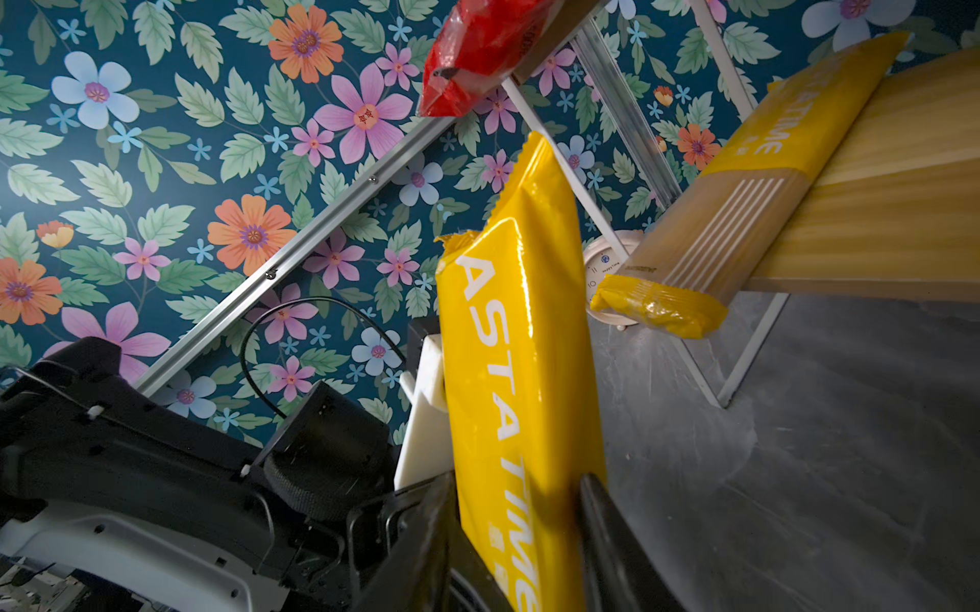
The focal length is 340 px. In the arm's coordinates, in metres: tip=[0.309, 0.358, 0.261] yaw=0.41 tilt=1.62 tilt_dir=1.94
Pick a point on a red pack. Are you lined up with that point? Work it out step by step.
Red pack: pixel (491, 30)
Where the gripper would land if it went straight down: below the picture
Gap right in the picture ≈ 0.066 m
Gap up in the picture ≈ 0.092 m
Picture right, in the arm's axes = (cos(yaw), sin(yaw)) = (cos(0.41), sin(0.41)) = (0.917, 0.399)
Picture up, in the arm's axes = (-sin(yaw), cos(yaw)) = (-0.399, 0.917)
Move = gap right × picture right + gap up × picture up = 0.066 × (0.917, 0.399) + 0.092 × (-0.399, 0.917) = (0.024, 0.111) m
Goal = tip + move = (0.309, 0.358) + (0.024, 0.111) = (0.333, 0.469) m
Length of the move = √(0.024² + 0.111²) = 0.114 m
Lined up (within 0.02 m)? 0.114 ≥ 0.02, so no
